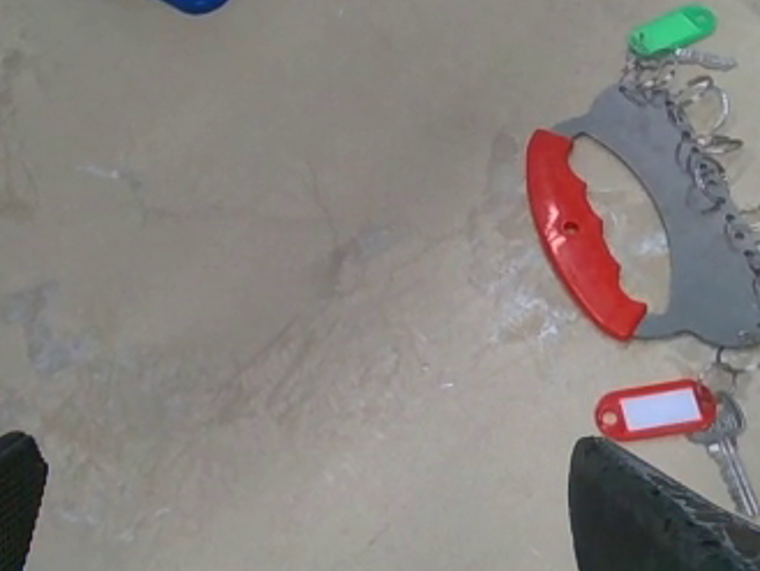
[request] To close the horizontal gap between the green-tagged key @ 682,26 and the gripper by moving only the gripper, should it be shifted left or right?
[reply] right
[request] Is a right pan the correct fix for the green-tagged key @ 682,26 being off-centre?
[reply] yes
